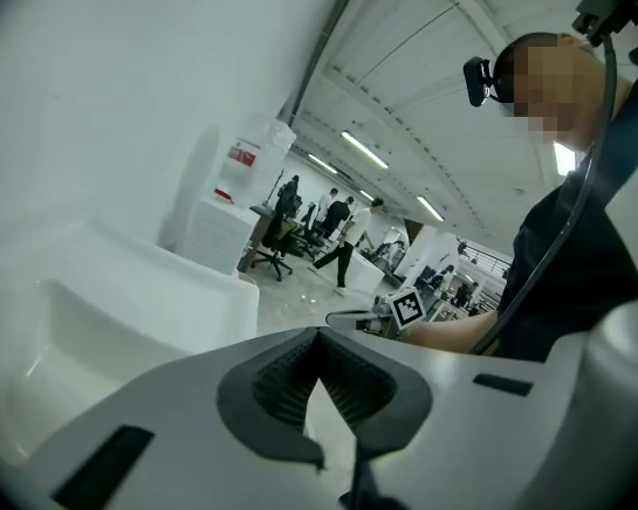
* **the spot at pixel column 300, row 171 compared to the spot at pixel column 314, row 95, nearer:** The spot at pixel column 314, row 95.
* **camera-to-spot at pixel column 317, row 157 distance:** 15 feet.
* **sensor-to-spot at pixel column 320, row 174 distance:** 16 feet.
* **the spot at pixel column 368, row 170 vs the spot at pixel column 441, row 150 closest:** The spot at pixel column 441, row 150.
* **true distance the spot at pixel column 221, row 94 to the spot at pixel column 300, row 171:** 15 feet.
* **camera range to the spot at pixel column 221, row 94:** 2 feet.
